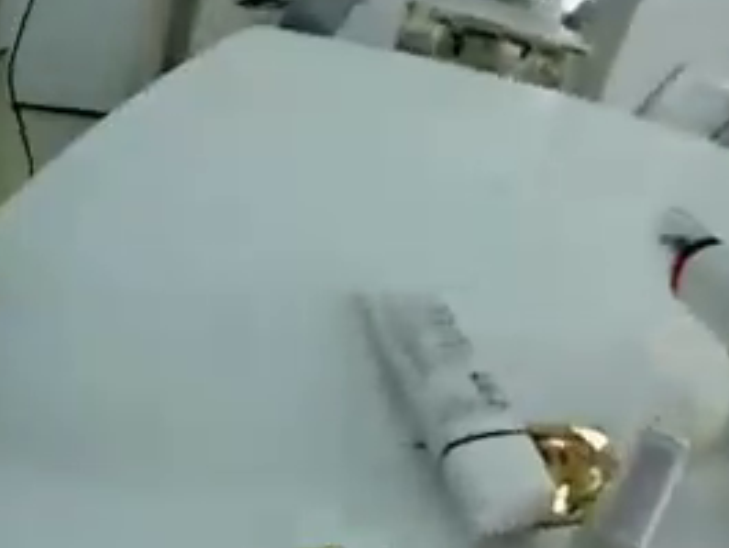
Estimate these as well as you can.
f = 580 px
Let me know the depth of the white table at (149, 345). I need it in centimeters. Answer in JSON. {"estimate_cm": 30.0}
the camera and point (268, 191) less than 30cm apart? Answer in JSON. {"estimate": false}
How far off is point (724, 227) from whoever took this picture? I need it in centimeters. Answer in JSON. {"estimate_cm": 61.4}
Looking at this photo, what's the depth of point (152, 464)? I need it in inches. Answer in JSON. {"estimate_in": 9.4}
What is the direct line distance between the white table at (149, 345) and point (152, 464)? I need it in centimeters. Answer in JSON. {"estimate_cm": 7.7}
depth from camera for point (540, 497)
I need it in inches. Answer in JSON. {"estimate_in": 8.6}
